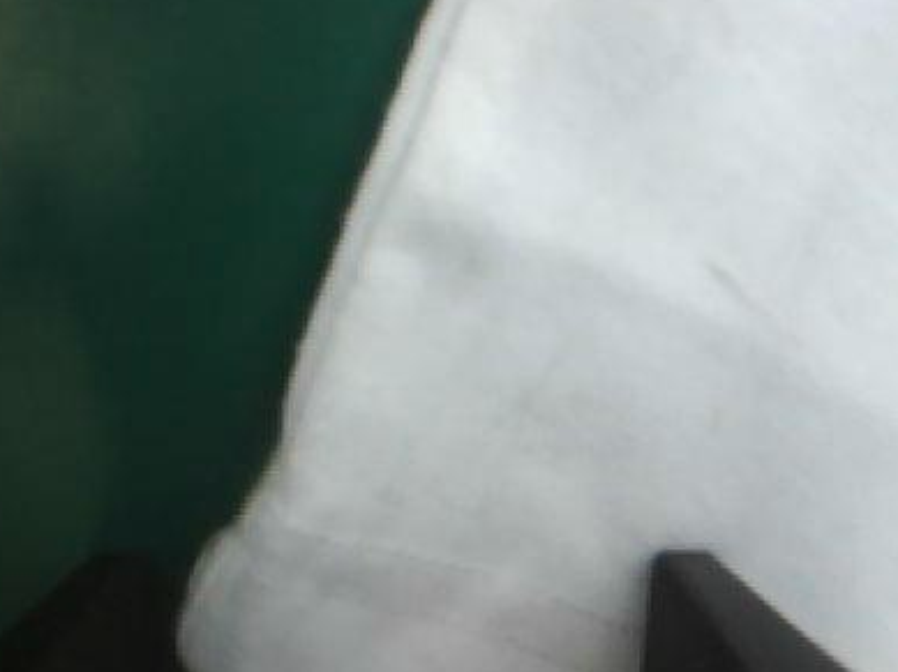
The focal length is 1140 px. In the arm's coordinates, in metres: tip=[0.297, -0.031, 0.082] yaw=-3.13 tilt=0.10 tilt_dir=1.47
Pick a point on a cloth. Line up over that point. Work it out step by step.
Cloth: at (744, 241)
Where the gripper would land: (414, 614)
Error right in the picture ≈ 0.030 m
Error up in the picture ≈ 0.042 m
Picture right, in the arm's axes = (cos(yaw), sin(yaw)) = (cos(-3.13), sin(-3.13)) = (-1.000, -0.012)
Picture up, in the arm's axes = (-sin(yaw), cos(yaw)) = (0.012, -1.000)
Move = error right * picture right + error up * picture up = 0.030 * (-1.000, -0.012) + 0.042 * (0.012, -1.000) = (-0.029, -0.042) m
Target = tip + move = (0.297, -0.031) + (-0.029, -0.042) = (0.268, -0.073) m
Distance to move = sqrt((-0.029)^2 + (-0.042)^2) = 0.051 m
Lined up before moving (within 0.02 m)? 0.051 >= 0.02, so no
